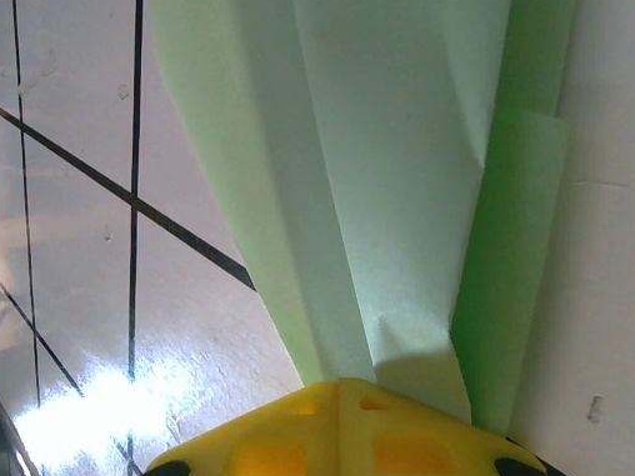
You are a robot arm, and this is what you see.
Q: Depth of the point at (x=376, y=35) from the viewer?
(a) 7.3 cm
(b) 10.9 cm
A: a
Q: How far away does the point at (x=533, y=101) sit from the point where this was shot?
(a) 6.0 cm
(b) 12.6 cm
A: a
Q: Does the point at (x=10, y=216) fall at a range of less than 50 cm from the camera?
(a) No
(b) Yes
A: b
Q: distance camera the point at (x=289, y=271)
(a) 15.4 cm
(b) 9.9 cm
A: b
Q: Give me the range from the camera to the point at (x=171, y=350).
(a) 14.4 cm
(b) 9.7 cm
A: a
Q: Range to the point at (x=365, y=420)?
(a) 4.3 cm
(b) 2.5 cm
(c) 7.4 cm
(d) 12.8 cm
A: c
Q: Between the point at (x=171, y=350) and the point at (x=533, y=101), what's the distance?
(a) 19.7 cm
(b) 7.2 cm
(c) 4.3 cm
(d) 11.9 cm
A: d
